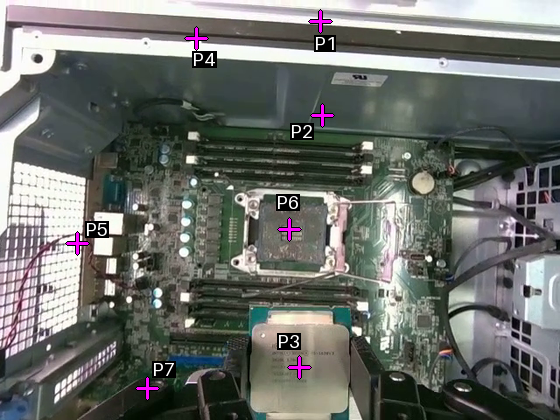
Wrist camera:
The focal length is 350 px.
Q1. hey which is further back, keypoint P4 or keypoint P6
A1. Keypoint P6

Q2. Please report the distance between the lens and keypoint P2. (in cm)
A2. 27.0 centimetres

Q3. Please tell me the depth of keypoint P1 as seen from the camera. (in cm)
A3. 33.6 centimetres

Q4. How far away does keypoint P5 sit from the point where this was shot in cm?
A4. 26.0 centimetres

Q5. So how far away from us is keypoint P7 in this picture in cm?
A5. 10.3 centimetres

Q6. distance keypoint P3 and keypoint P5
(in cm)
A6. 20.0 centimetres

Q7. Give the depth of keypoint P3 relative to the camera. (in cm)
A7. 14.8 centimetres

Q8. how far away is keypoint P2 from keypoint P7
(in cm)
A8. 22.4 centimetres

